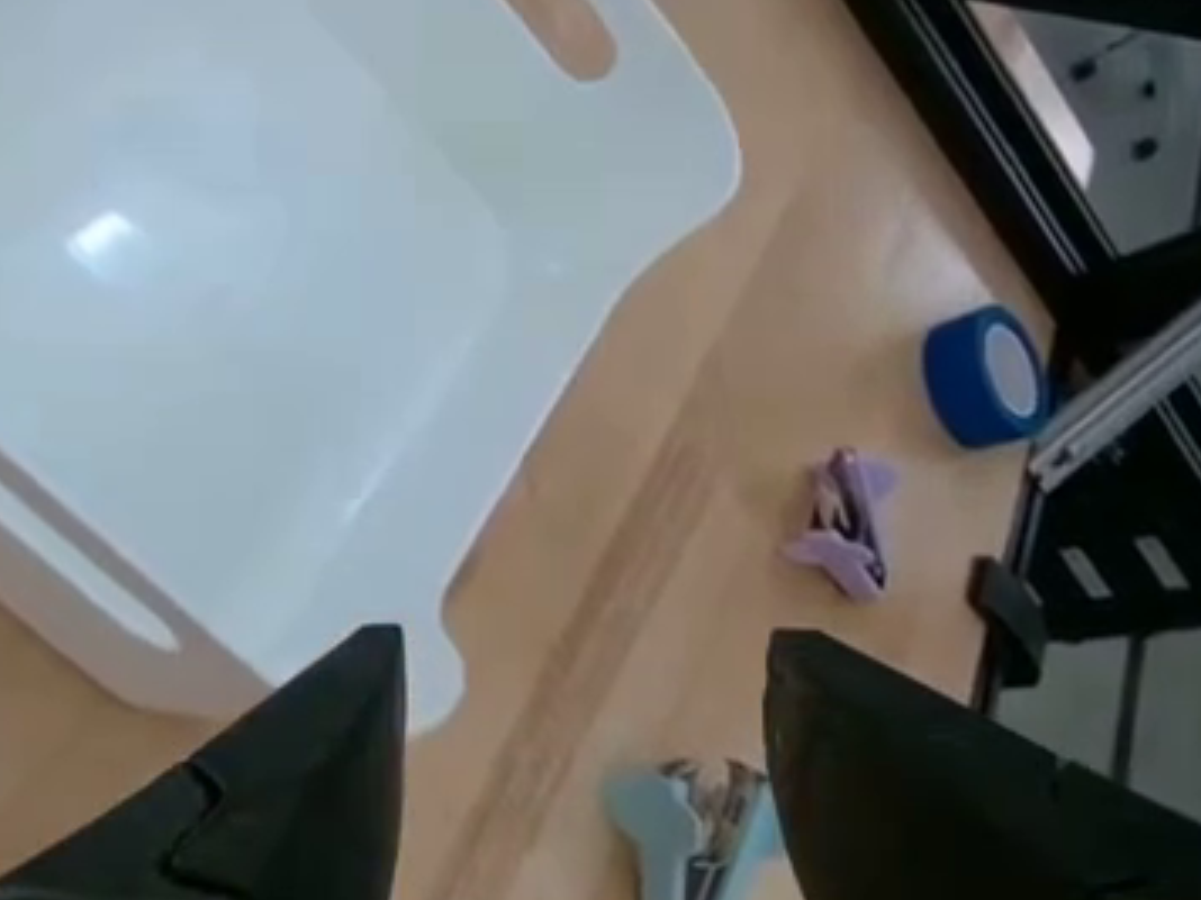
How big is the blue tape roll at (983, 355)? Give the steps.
Real span ≈ 5.7 cm
Edges: (966, 316), (1003, 443)
Span in pixels = √((1003 - 966)² + (443 - 316)²) = 132 px
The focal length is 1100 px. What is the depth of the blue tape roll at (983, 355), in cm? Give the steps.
Distance from the camera = focal length · real span / span in pixels = 1100 · 5.7 / 132 = 47.5 cm
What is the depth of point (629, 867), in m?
0.305
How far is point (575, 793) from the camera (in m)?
0.299
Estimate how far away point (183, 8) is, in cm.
27.7
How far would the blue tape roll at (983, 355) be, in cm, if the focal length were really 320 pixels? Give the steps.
Distance from the camera = focal length · real span / span in pixels = 320 · 5.7 / 132 = 13.8 cm
